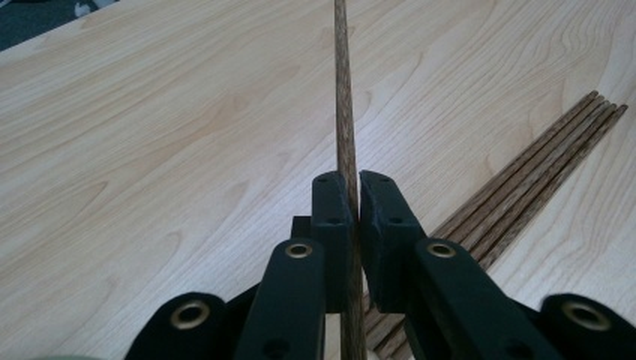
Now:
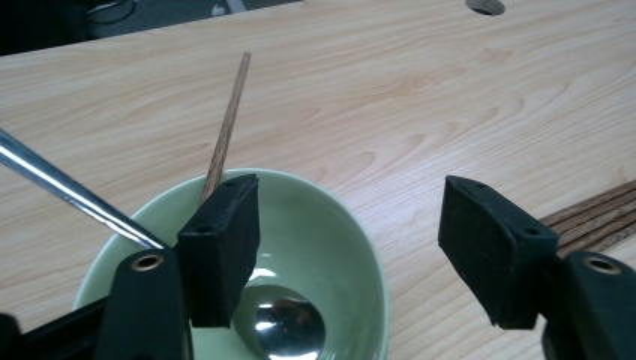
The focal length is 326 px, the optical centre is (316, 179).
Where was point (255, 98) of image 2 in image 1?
[15, 191]
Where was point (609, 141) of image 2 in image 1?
[472, 123]
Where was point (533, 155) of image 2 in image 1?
[385, 170]
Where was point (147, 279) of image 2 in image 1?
on the gripper
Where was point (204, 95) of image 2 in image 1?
out of view
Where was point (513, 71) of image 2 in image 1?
[358, 52]
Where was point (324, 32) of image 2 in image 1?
[115, 58]
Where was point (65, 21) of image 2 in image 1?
out of view
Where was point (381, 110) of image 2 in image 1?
[191, 159]
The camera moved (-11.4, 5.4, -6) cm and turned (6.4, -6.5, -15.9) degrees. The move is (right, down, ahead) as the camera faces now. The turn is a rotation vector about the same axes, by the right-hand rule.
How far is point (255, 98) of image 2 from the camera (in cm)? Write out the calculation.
Same point in image 1: (15, 191)
Lens distortion: small
With the camera's turn undone = (15, 191) rotated by (-6.4, 6.5, 15.9) degrees = (80, 154)
Shift in x = 80 - 255 = -175 px
Pixels from centre = 80 - 316 = -236 px
Depth = (focal length · move right - pixels from centre · move ahead) / shift = (326 · (-11.4) - (-236) · (-6)) / (-175) = (-3716.4 - 1416) / (-175) = -5132.4 / (-175) = 29.3 cm
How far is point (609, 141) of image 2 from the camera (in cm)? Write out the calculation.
Same point in image 1: (472, 123)
Lens distortion: small
With the camera's turn undone = (472, 123) rotated by (-6.4, 6.5, 15.9) degrees = (524, 210)
Shift in x = 524 - 609 = -85 px
Pixels from centre = 524 - 316 = 208 px
Depth = (focal length · move right - pixels from centre · move ahead) / shift = (326 · (-11.4) - 208 · (-6)) / (-85) = (-3716.4 - (-1248)) / (-85) = -2468.4 / (-85) = 29.0 cm
